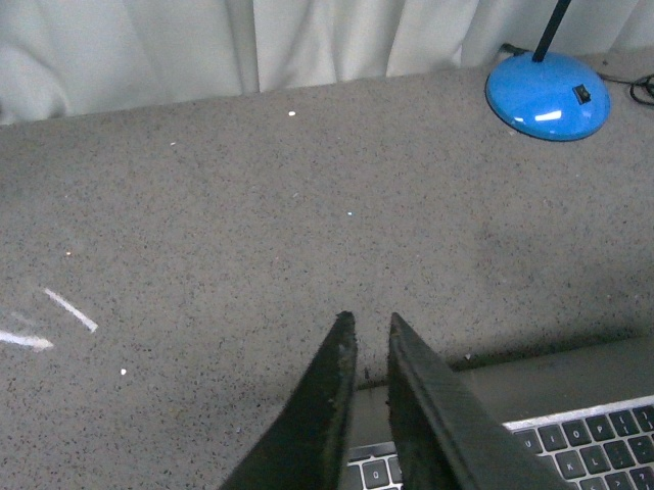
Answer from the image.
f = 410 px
Is pixel (342, 326) farther from the camera than pixel (559, 313), or is it the other way around? Pixel (559, 313).
Is pixel (83, 453) farther from the camera than pixel (422, 245), or is it the other way around? Pixel (422, 245).
What is the depth value of pixel (391, 258)? 376 mm.
Between pixel (422, 245) and pixel (95, 216), how far is it? 321 mm.
Give the depth of pixel (95, 216) relative to the camera. 402 mm.
From the camera, how far is pixel (478, 258)? 375 mm.
